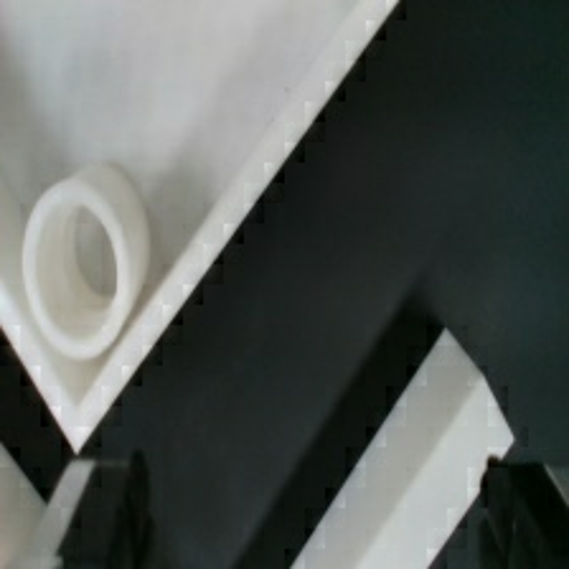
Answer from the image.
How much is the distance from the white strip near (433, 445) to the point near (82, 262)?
approx 137mm
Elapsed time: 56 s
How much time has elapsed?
56 s
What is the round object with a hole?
A white ring
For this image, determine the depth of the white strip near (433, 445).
The white strip near (433, 445) sits about 148mm away.
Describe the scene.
A white tray or box corner with a white ring inside it sits on a dark surface. A white block or bar lies at the lower right. Dark gripper parts show at the bottom edge of the view.
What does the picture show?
A close view of a dark surface with a white bar and a white tray that has a ring in its corner.
